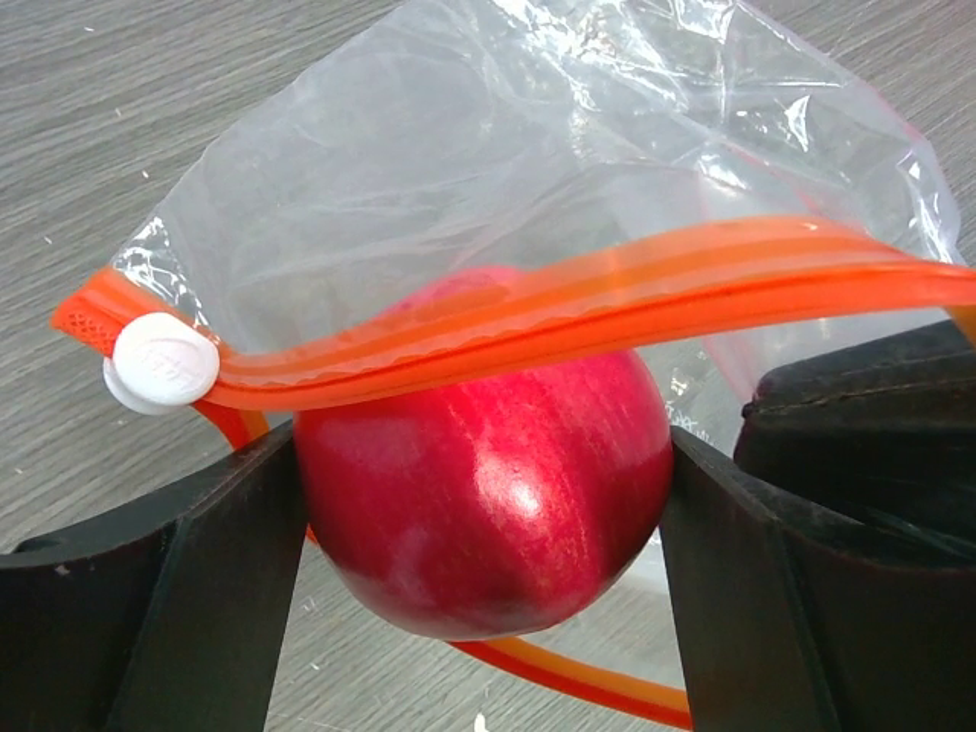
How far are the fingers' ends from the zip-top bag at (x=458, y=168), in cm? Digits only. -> 15.8
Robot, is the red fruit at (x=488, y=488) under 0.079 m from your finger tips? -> Yes
